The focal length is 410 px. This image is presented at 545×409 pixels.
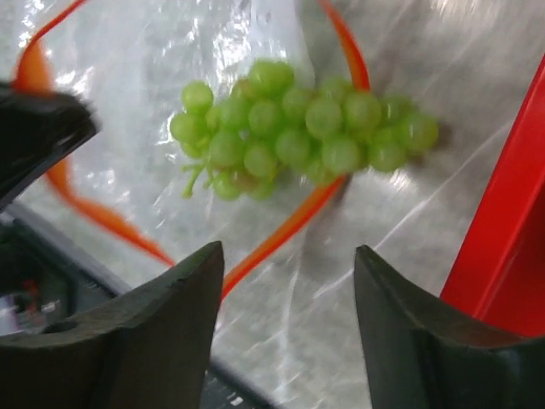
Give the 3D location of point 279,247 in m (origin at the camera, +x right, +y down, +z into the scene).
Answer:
(0.005, 0.028, 0.274)

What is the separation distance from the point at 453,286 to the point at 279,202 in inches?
5.64

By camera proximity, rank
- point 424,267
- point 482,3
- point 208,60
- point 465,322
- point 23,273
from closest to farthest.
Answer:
point 465,322 → point 482,3 → point 424,267 → point 208,60 → point 23,273

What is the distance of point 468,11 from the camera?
0.178 metres

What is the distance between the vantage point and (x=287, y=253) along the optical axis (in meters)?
0.271

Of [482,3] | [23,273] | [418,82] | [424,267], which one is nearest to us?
[482,3]

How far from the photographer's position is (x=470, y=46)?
18.1 cm

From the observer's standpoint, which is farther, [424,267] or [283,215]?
[283,215]

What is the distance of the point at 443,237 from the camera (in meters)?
0.210

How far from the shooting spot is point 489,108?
0.183 m

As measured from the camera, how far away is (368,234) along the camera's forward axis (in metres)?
0.235

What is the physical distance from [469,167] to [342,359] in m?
0.148

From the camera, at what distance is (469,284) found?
13.2 centimetres

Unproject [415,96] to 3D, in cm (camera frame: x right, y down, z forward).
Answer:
(7.1, -5.4, 20.0)

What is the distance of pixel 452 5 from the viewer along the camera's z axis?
181 mm

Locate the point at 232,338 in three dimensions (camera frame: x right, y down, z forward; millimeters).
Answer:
(-31, 103, 322)

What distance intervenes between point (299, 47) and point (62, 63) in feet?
0.760

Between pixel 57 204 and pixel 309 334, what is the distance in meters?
0.289

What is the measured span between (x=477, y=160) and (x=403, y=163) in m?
0.036

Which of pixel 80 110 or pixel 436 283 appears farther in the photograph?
pixel 436 283

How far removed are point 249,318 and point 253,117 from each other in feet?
0.537

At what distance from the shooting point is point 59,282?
0.436m

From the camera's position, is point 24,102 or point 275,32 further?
point 275,32
